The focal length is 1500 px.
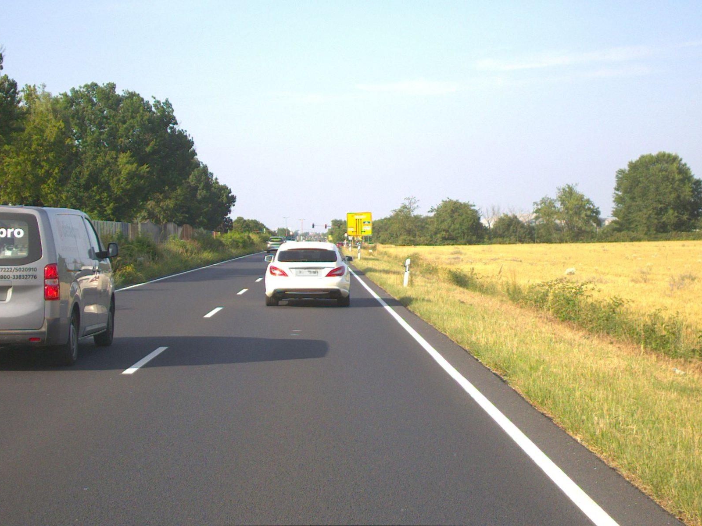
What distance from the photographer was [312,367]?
17.6 metres

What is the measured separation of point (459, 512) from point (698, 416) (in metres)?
5.62

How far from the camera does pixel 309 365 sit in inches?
710

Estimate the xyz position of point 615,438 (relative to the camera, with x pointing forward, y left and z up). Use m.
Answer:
(10.83, -1.90, -1.25)

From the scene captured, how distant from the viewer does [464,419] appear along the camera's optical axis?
12.9m

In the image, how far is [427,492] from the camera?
9.18 metres

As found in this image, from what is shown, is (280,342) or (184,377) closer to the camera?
(184,377)

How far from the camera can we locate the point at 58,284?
52.3 ft

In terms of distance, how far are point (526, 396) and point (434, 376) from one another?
7.51 ft

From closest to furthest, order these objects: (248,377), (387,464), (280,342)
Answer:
1. (387,464)
2. (248,377)
3. (280,342)

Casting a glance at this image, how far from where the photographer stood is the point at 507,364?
1756 centimetres

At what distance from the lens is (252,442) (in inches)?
446

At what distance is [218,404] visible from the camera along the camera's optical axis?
13.8m

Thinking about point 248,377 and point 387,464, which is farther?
point 248,377

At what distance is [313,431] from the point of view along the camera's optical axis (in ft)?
39.7

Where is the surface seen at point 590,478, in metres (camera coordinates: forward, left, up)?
(9.70, -1.54, -1.38)

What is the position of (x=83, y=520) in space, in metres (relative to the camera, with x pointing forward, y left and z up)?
(8.21, 1.46, -1.40)

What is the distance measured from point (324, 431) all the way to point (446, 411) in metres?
1.67

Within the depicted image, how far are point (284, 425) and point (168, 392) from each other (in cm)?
261

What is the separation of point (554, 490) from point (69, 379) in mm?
8299

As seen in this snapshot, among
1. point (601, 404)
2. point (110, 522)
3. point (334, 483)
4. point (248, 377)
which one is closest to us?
point (110, 522)

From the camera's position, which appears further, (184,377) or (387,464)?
(184,377)

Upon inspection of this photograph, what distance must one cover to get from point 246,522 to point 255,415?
499cm
